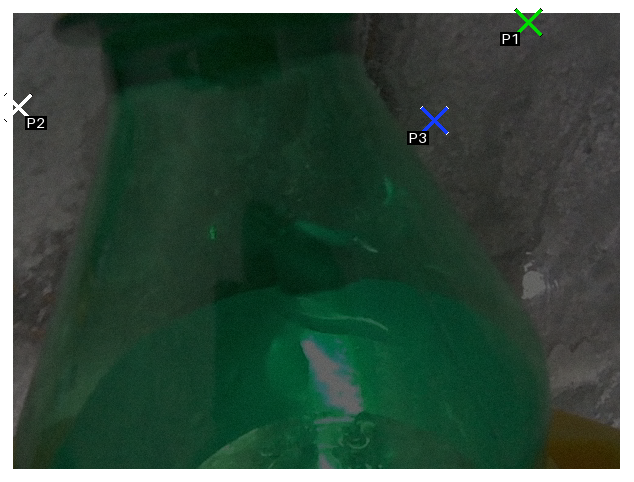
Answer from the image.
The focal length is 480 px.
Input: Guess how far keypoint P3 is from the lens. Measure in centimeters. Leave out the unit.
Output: 8.6
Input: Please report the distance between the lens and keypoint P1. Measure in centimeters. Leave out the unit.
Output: 7.9
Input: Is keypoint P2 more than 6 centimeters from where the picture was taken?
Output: Yes
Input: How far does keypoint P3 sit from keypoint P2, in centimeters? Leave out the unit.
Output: 7.8
